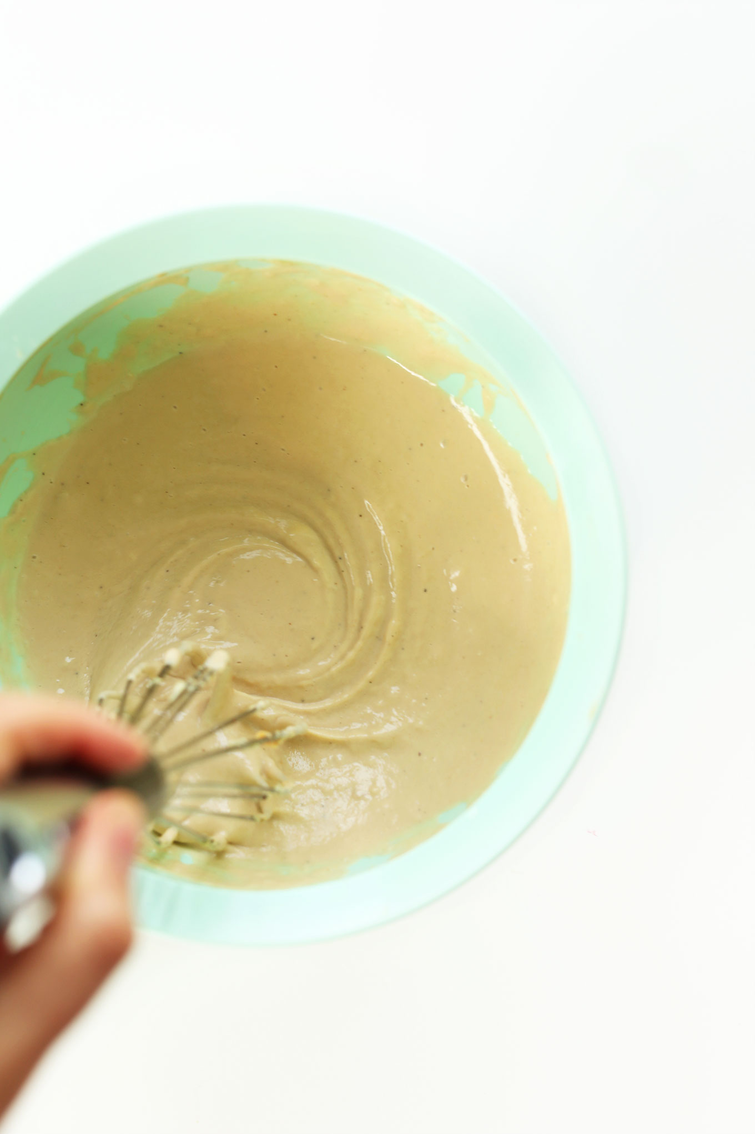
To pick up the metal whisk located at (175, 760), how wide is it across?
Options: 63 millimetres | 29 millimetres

63 millimetres

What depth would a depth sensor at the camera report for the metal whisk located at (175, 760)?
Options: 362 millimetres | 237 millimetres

362 millimetres

